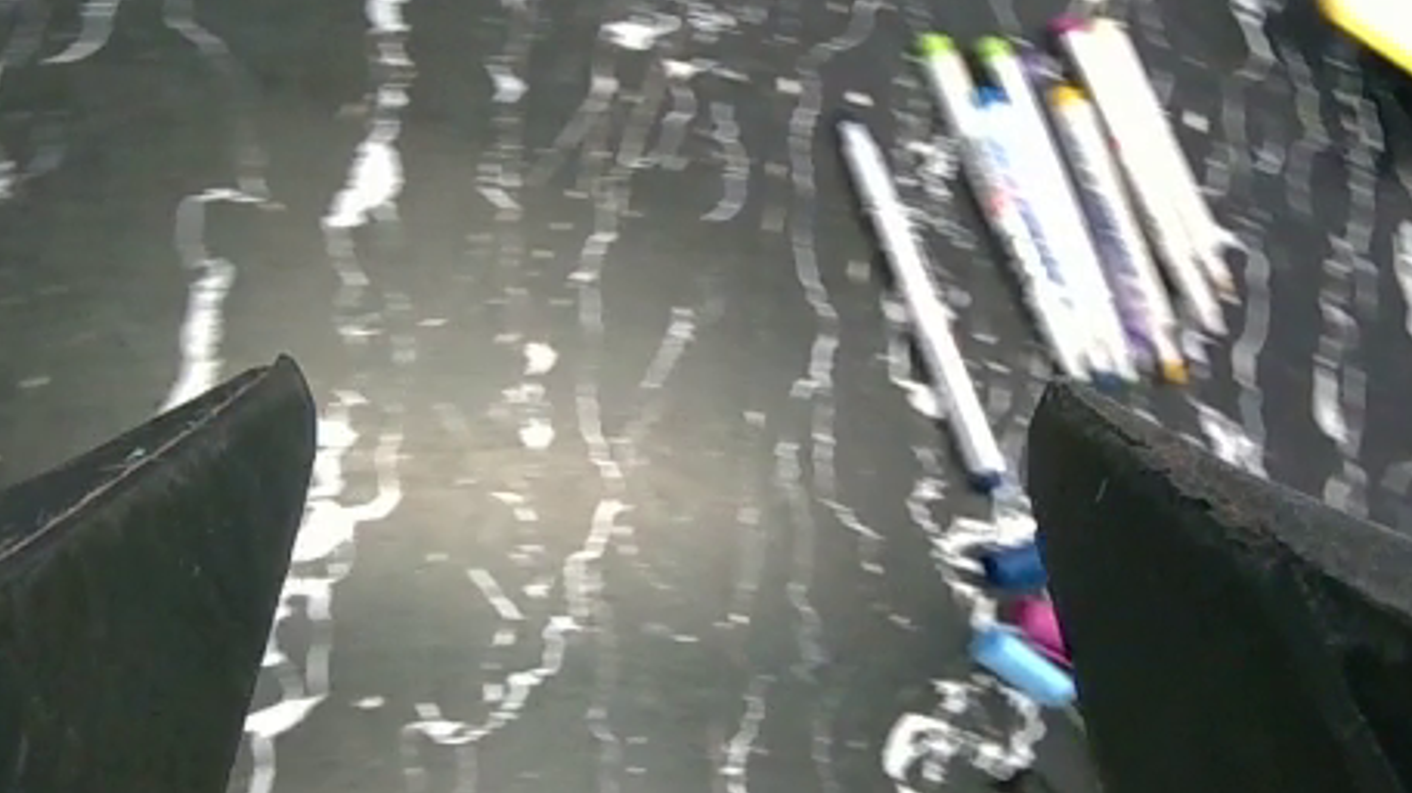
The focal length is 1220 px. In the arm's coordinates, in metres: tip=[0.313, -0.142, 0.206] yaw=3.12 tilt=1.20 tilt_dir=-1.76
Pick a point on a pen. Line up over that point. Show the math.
Pen: pixel (856, 140)
Where the gripper would land: (376, 524)
Error right in the image ≈ 0.146 m
Error up in the image ≈ 0.130 m
Image right, in the arm's axes = (cos(yaw), sin(yaw)) = (cos(3.12), sin(3.12)) = (-1.000, 0.022)
Image up, in the arm's axes = (-sin(yaw), cos(yaw)) = (-0.022, -1.000)
Move = error right × image right + error up × image up = 0.146 × (-1.000, 0.022) + 0.130 × (-0.022, -1.000) = (-0.149, -0.127) m
Target = tip + move = (0.313, -0.142) + (-0.149, -0.127) = (0.164, -0.269) m
Distance to move = √((-0.149)² + (-0.127)²) = 0.196 m
Lined up to begin with (within 0.02 m)? 0.196 ≥ 0.02, so no
